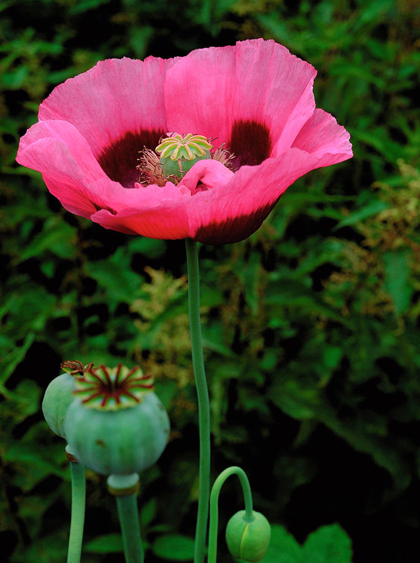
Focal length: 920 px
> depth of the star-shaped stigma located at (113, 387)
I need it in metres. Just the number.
0.271
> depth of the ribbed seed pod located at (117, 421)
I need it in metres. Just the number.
0.266
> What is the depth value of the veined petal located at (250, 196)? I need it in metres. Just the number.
0.323
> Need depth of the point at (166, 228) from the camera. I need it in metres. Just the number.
0.326
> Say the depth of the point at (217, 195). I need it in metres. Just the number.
0.315
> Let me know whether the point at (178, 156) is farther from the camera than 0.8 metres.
No
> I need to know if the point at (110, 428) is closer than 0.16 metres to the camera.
No
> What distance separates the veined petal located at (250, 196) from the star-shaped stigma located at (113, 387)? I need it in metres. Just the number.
0.091
